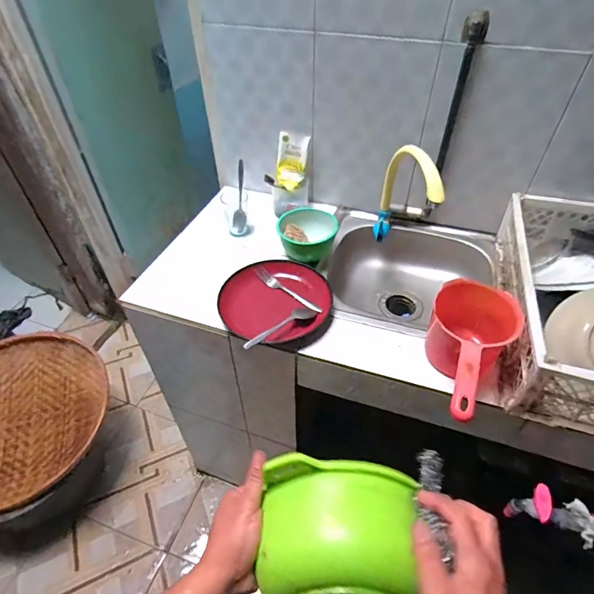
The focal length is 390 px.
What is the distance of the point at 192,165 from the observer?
1.940 m

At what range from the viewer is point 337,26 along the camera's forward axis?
2.512ft

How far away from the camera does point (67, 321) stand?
1.858 metres

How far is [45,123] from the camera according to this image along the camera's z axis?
4.087ft

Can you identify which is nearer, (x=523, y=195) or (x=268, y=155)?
(x=523, y=195)

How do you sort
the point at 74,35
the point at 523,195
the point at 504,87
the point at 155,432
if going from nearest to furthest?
the point at 504,87
the point at 523,195
the point at 74,35
the point at 155,432

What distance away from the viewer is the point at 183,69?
1.752 metres

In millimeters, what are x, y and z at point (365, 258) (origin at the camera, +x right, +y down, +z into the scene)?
(190, -108, 1089)

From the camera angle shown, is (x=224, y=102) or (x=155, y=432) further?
(x=155, y=432)

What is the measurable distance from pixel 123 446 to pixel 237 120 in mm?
1218

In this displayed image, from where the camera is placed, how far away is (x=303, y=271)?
837 mm

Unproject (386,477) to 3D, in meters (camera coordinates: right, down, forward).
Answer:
(0.092, 0.185, 0.401)

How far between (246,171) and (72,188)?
0.741 metres

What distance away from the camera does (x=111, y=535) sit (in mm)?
1294

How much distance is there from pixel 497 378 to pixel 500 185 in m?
0.456

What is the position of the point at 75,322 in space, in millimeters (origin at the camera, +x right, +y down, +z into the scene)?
(-1049, 120, 1855)

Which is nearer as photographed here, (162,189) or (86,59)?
(86,59)

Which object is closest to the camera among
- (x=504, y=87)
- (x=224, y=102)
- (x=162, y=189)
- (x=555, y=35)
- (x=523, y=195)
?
(x=555, y=35)

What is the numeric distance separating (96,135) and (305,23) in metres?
1.012

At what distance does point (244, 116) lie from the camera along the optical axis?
3.141ft

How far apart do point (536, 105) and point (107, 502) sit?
5.469 ft

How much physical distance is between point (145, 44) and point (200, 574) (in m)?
1.807

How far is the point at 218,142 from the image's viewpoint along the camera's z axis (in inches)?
40.75
